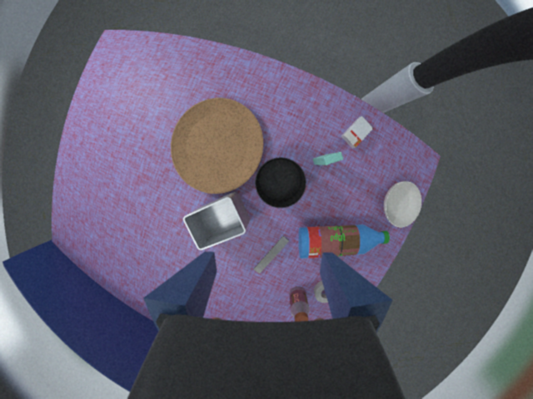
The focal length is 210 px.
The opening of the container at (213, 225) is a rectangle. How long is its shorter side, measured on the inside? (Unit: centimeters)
7
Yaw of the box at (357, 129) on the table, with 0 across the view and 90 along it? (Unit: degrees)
47
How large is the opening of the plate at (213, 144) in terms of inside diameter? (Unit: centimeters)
20
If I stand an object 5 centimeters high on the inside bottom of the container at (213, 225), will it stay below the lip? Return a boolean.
true
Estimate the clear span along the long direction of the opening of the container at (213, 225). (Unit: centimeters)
10
